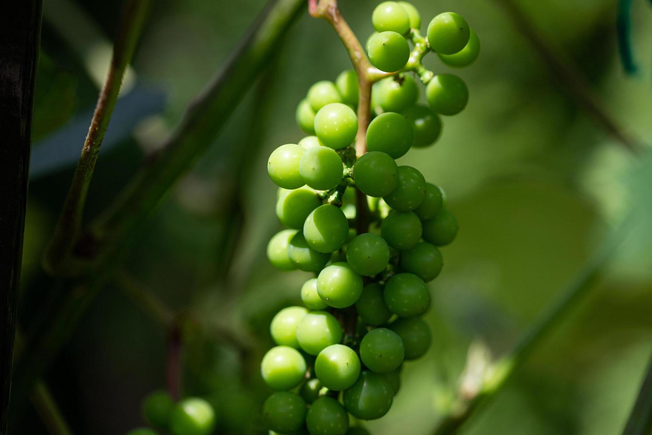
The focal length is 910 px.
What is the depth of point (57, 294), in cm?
28.3
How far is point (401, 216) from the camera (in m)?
0.22
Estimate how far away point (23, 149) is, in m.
0.20
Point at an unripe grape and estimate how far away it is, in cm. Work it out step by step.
Position in the image: (369, 397)
Opposite edges: (349, 412), (386, 380)
Size in the image = √((386 - 349)² + (412 - 380)²) = 49 px
Physical size ≈ 1.2 cm
Distance = focal length × physical size / size in the image = 910 × 1.2 / 49 = 22.3 cm
